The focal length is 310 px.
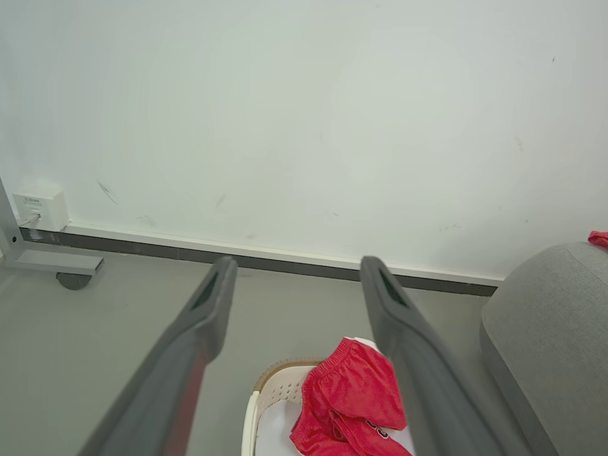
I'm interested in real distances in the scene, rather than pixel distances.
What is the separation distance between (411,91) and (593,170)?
49.4 cm

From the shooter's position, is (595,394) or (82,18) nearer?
(595,394)

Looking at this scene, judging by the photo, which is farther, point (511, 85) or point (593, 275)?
point (511, 85)

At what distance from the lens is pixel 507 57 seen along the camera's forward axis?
598 millimetres

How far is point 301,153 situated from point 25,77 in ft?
1.865

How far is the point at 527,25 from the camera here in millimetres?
570

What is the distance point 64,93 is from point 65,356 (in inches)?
20.21

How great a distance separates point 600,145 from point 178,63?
91.6 centimetres

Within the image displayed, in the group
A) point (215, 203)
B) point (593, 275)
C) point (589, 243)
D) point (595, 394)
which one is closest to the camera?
point (595, 394)

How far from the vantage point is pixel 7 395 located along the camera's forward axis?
1.498 ft

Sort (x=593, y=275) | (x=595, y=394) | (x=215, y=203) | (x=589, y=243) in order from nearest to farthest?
(x=595, y=394) → (x=593, y=275) → (x=589, y=243) → (x=215, y=203)

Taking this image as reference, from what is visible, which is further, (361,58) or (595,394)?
(361,58)

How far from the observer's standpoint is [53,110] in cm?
60.7

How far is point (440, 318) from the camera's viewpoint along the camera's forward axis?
0.813 metres

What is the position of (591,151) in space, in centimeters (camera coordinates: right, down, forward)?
(65.0, -17.4, 70.2)

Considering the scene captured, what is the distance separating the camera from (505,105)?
64.5cm

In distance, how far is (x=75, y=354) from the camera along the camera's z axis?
0.542m

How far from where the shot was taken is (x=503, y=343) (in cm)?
59.5

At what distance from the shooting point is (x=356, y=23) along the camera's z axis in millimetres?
559

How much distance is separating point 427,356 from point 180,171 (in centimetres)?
71.0

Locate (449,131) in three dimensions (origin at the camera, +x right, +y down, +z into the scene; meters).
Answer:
(0.308, -0.204, 0.669)

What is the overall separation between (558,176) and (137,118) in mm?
953

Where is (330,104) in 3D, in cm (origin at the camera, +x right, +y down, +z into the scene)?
(5.4, -24.9, 63.1)
